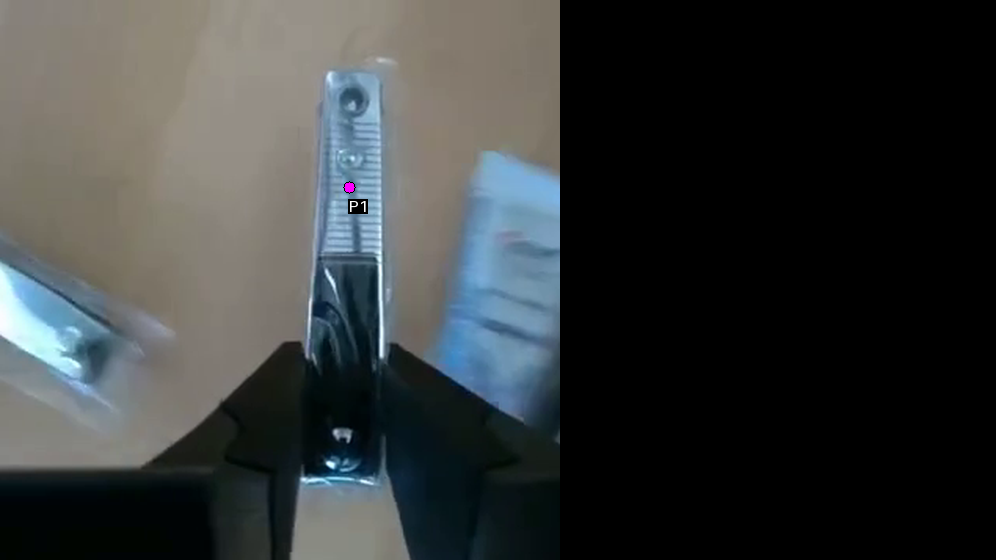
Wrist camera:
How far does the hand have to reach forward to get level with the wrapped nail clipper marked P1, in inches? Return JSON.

{"value_in": 0.3}

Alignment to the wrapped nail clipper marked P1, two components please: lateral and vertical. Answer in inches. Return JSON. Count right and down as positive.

{"right_in": 0.0, "down_in": -1.4}

